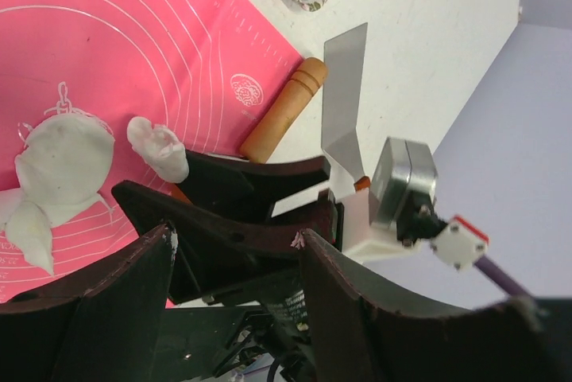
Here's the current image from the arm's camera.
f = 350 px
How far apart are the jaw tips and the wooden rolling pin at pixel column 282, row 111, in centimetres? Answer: 20.4
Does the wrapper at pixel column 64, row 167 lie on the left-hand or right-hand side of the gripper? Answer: left
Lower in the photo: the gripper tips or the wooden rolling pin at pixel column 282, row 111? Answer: The gripper tips
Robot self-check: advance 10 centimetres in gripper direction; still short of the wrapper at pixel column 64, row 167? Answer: No
